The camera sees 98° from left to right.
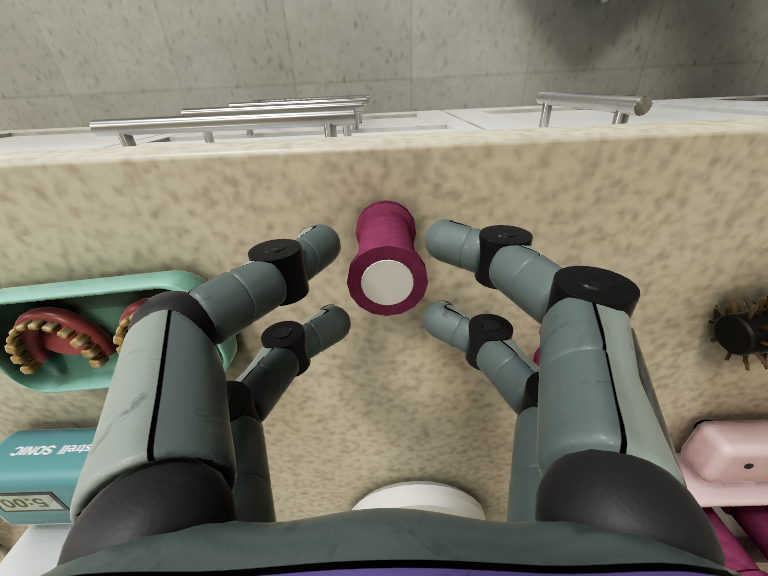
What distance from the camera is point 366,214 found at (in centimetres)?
17.9

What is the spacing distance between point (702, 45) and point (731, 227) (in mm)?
1071

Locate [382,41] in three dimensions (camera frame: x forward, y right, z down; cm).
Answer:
(83.8, -0.4, -62.2)

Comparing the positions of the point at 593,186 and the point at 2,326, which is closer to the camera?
the point at 593,186

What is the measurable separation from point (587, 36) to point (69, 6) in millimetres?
1269

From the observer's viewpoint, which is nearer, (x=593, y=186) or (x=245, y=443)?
(x=245, y=443)

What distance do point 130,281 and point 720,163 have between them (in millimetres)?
326

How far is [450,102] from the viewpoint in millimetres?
910

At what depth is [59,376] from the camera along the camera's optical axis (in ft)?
0.777

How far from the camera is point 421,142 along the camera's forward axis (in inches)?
6.61

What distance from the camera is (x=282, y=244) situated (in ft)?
0.341

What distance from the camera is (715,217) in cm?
18.8

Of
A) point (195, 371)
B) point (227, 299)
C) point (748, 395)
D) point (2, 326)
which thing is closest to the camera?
point (195, 371)

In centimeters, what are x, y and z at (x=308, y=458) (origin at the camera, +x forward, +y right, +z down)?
(30.7, -7.0, 15.7)

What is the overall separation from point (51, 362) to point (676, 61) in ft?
4.408

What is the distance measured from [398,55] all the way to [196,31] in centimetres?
50.5

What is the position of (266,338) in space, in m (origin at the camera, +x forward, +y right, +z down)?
(0.124, -0.044, 0.019)

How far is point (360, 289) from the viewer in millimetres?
141

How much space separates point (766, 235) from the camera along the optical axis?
194 millimetres

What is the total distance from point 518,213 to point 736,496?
0.301m

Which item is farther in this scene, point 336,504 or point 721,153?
point 336,504

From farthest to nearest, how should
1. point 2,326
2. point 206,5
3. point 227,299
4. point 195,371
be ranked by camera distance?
point 206,5 > point 2,326 > point 227,299 > point 195,371

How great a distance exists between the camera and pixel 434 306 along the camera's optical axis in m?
0.138
